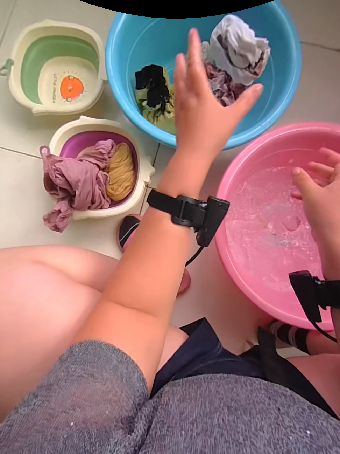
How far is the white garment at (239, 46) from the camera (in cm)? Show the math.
Edge pixels: (212, 31), (263, 71)
Physical size ≈ 12.3 cm
Size in pixels = √((263 − 212)² + (71 − 31)²) = 65 px
Focal length ≈ 210 px
Distance from the camera = focal length × physical size ÷ size in pixels = 210 × 12.3 ÷ 65 = 39.7 cm
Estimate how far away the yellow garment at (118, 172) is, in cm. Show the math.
Edge pixels: (119, 143), (121, 200)
Physical size ≈ 15.3 cm
Size in pixels = √((121 − 119)² + (200 − 143)²) = 57 px
Distance from the camera = focal length × physical size ÷ size in pixels = 210 × 15.3 ÷ 57 = 56.4 cm
